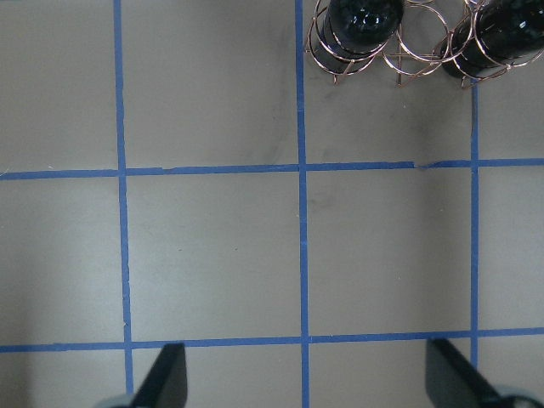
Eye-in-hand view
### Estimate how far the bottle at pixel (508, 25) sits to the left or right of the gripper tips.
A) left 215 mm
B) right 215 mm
B) right 215 mm

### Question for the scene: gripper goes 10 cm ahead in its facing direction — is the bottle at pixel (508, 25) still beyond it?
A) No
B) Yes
B) Yes

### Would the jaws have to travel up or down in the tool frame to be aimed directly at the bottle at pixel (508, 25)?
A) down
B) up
B) up

